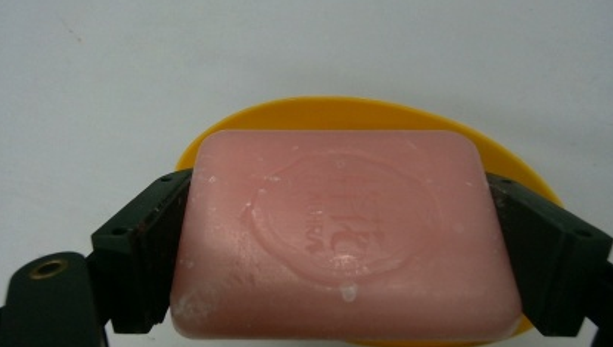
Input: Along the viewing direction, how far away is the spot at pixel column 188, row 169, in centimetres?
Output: It's 9.2 centimetres away.
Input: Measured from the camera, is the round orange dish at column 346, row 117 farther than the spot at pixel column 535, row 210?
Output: yep
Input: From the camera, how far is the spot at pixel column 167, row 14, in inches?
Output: Somewhere near 8.8 inches.
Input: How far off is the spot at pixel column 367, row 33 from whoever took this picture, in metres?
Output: I'd estimate 0.190 metres.
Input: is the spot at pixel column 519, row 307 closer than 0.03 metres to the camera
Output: nope
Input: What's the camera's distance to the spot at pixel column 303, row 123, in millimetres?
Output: About 122 millimetres.
